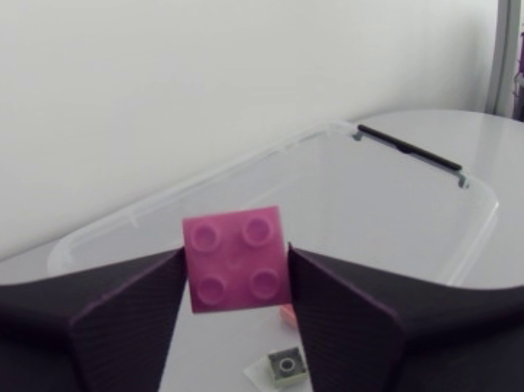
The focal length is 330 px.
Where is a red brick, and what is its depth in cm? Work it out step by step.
Position in the image: (238, 259)
Opposite edges: (187, 266), (286, 255)
Apparent size = √((286 - 187)² + (266 - 255)²) = 100 px
Real size ≈ 3.1 cm
Depth = focal length × real size / apparent size = 330 × 3.1 / 100 = 10.2 cm
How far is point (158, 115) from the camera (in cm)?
49.0
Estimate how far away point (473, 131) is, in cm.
61.4
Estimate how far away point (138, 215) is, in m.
0.229
